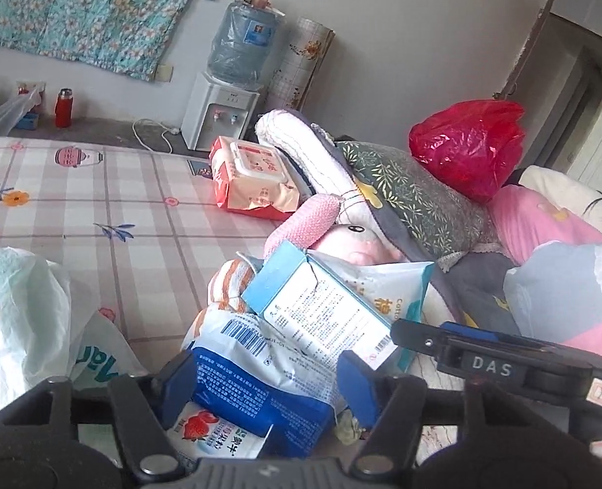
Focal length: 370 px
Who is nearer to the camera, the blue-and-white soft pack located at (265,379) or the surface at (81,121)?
The blue-and-white soft pack located at (265,379) is nearer.
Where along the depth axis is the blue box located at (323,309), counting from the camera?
The camera is 0.29m from the blue box located at (323,309).
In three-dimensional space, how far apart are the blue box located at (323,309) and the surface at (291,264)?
It comes to 0.05m.
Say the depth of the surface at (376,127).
2.22m or so.
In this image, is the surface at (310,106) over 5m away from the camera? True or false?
False
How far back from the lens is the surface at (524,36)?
Somewhere near 2.07m.
